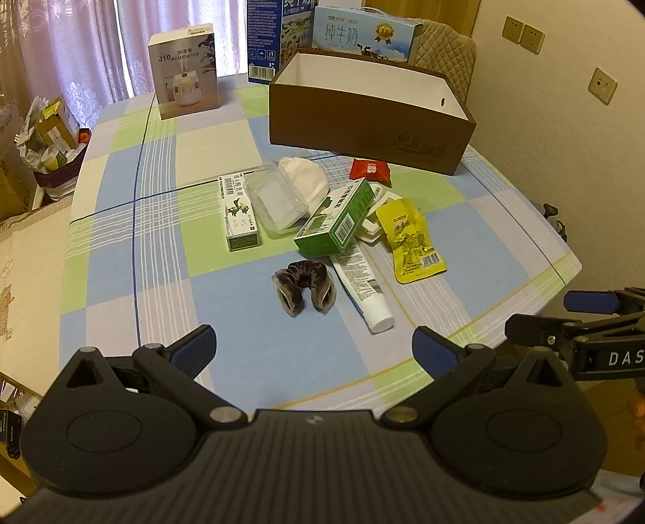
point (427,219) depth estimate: 0.42 m.
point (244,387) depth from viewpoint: 0.26 m.
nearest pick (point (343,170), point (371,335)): Point (371,335).
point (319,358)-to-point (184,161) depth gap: 0.18 m.
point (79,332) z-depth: 0.27 m.
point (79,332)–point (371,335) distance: 0.34 m.
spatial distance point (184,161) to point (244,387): 0.38 m.
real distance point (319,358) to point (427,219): 0.26 m.
